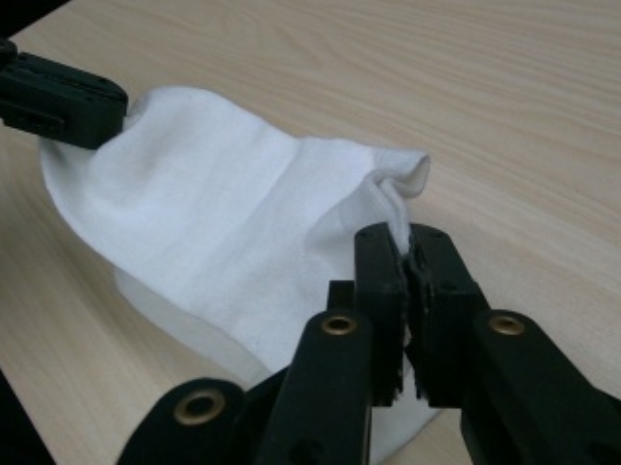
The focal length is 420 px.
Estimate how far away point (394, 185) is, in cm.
12.2
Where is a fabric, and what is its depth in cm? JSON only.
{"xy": [222, 207], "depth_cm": 16.2}
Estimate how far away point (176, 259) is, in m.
0.150
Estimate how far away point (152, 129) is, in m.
0.175
